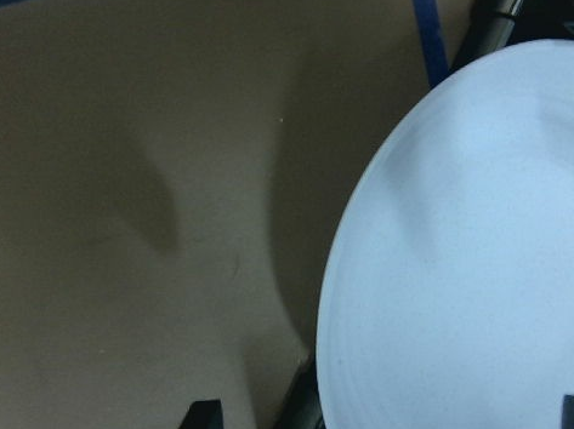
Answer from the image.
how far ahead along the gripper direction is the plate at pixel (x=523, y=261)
Estimated 9.2 centimetres.
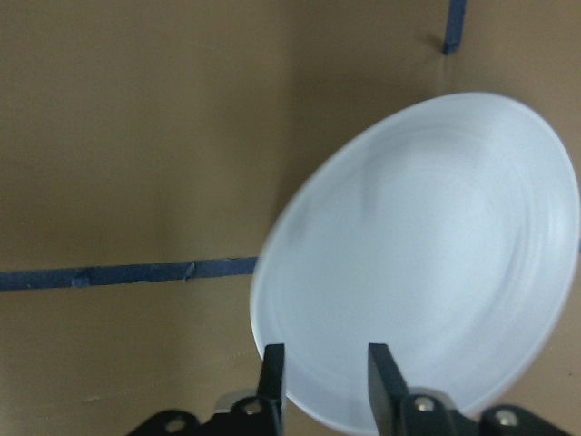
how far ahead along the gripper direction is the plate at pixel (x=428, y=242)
Estimated 9.1 centimetres.
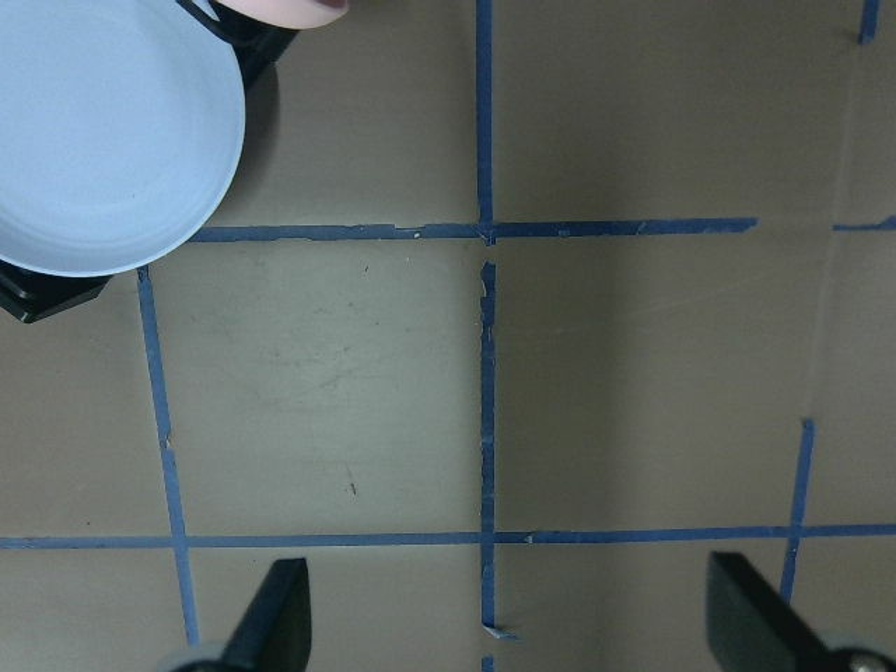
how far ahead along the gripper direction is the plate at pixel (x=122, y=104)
Estimated 27.1 centimetres.
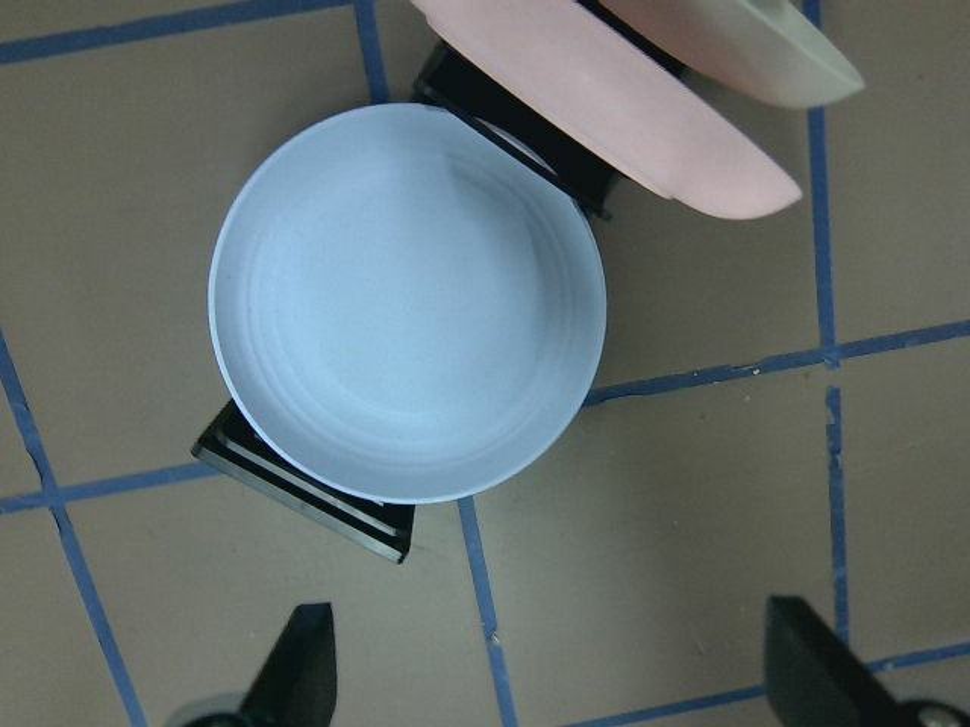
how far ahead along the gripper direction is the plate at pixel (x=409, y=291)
Estimated 24.4 centimetres.
